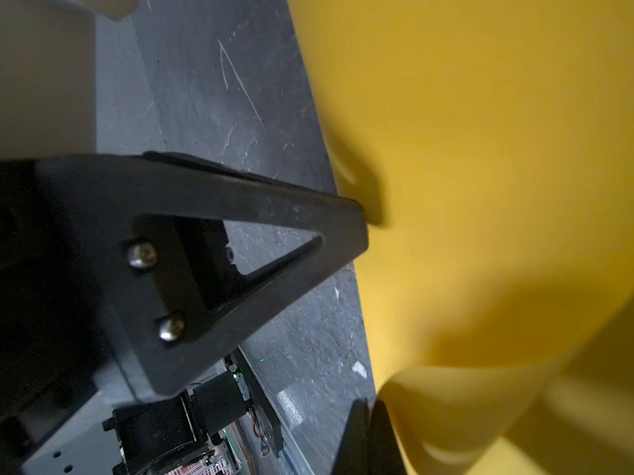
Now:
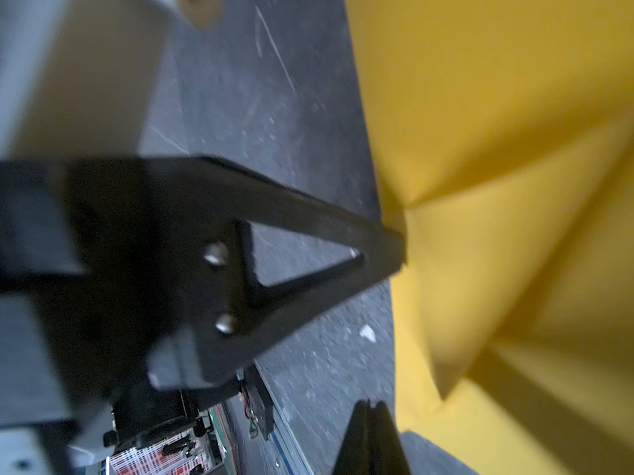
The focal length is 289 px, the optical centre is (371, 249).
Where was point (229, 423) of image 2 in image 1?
[242, 437]
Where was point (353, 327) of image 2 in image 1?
[345, 361]
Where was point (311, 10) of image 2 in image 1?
[270, 50]
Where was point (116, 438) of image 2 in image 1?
[126, 471]
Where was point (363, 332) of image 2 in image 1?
[355, 368]
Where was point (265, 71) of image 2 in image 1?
[234, 105]
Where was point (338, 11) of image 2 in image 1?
[296, 53]
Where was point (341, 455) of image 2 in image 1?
on the gripper
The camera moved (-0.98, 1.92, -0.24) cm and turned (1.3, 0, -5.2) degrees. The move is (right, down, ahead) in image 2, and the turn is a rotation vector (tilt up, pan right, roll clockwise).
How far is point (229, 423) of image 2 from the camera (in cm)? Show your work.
Same point in image 1: (242, 437)
Lens distortion: small, but non-square pixels can throw off triangulation
Estimated depth ≈ 67.9 cm
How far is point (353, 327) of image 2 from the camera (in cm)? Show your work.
Same point in image 1: (345, 361)
Lens distortion: small, but non-square pixels can throw off triangulation
Estimated depth ≈ 15.8 cm
